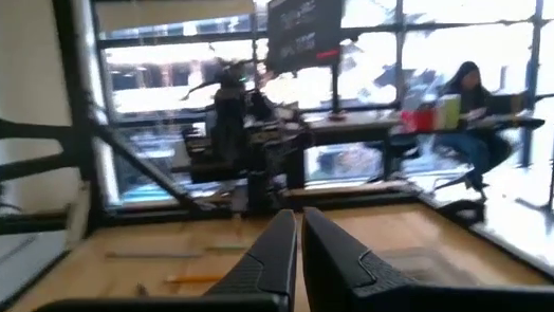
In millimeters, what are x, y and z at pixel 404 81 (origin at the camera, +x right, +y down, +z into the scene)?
(1332, -775, 3674)

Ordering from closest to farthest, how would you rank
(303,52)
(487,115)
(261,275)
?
1. (261,275)
2. (303,52)
3. (487,115)

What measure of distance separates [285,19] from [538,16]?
339.6 centimetres

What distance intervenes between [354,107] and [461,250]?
3.287 metres

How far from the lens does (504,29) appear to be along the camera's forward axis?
11.706 feet

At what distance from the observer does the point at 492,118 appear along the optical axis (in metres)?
2.739

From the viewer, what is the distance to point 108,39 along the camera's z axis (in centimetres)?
326.3

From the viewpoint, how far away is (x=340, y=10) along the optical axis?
3.586 feet

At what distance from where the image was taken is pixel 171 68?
3.311m

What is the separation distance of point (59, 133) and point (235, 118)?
0.459 m

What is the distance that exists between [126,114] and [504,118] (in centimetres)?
336.8

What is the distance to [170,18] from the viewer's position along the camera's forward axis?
10.561ft

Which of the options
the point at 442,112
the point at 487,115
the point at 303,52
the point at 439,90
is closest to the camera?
the point at 303,52

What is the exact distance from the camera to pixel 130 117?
3404 millimetres

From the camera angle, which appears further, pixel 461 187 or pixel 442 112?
pixel 461 187

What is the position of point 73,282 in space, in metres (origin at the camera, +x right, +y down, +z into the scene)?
(-0.317, 0.198, 0.514)

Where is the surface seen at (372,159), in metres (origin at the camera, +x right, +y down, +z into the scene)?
(0.867, 0.031, 3.172)

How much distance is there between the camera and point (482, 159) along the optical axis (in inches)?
116.78

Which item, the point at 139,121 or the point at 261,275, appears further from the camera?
the point at 139,121

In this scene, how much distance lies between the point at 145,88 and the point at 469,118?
9.458 ft

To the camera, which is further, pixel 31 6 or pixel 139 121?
pixel 139 121

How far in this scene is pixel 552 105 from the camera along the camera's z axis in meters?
3.605

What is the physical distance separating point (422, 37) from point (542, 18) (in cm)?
113.8
